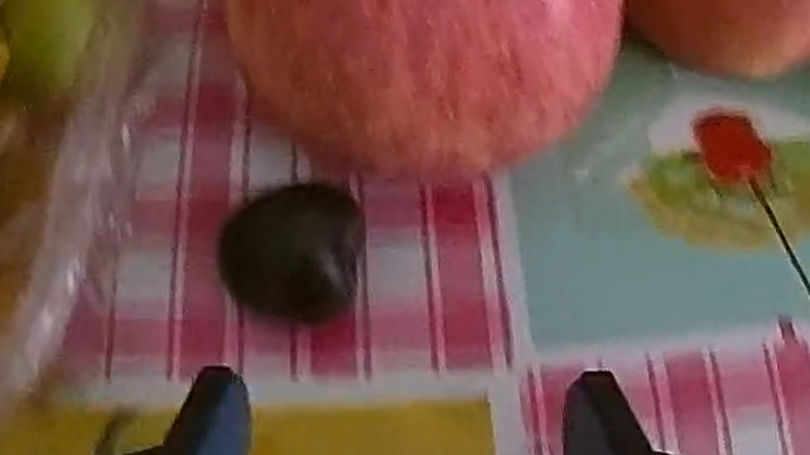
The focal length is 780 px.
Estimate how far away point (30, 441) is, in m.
0.13
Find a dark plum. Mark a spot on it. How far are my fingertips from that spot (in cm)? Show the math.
Where the fingertips would meet: pixel (397, 381), depth ~ 13.1 cm
Dark plum: pixel (292, 250), depth ~ 15.1 cm
Forward = object depth - fingertip depth = 15.1 - 13.1 = 2.0 cm
Right of the fingertips ~ -2.1 cm
Down from the fingertips ~ -2.1 cm
Straight-line distance = sqrt(forward**2 + right**2 + down**2) = sqrt(2.0**2 + (-2.1)**2 + (-2.1)**2) = 3.6 cm
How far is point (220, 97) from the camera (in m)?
0.18
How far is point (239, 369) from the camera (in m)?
0.14
